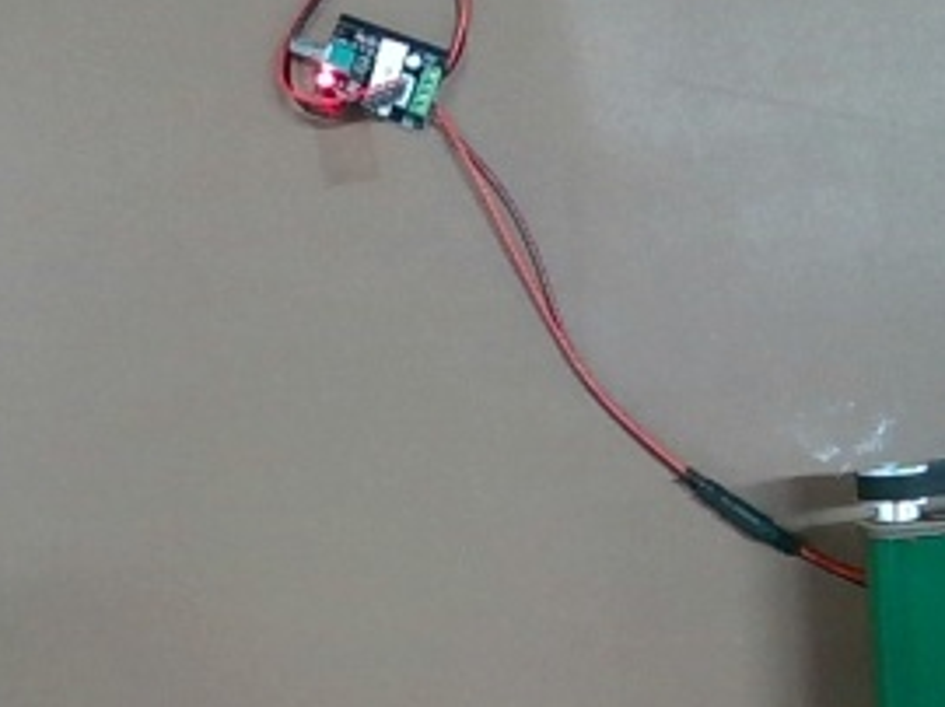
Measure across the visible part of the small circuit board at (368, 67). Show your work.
Physical size ≈ 5.0 cm
Edge pixels: (324, 51), (436, 93)
Size in the image = √((436 − 324)² + (93 − 51)²) = 120 px
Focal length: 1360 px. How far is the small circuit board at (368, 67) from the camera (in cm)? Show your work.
Distance = focal length × physical size / size in the image = 1360 × 5.0 / 120 = 56.7 cm
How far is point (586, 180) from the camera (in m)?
0.577
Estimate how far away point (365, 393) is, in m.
0.590
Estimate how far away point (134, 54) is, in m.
0.576
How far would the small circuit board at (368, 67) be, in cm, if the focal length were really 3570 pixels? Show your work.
Distance = focal length × physical size / size in the image = 3570 × 5.0 / 120 = 148.8 cm
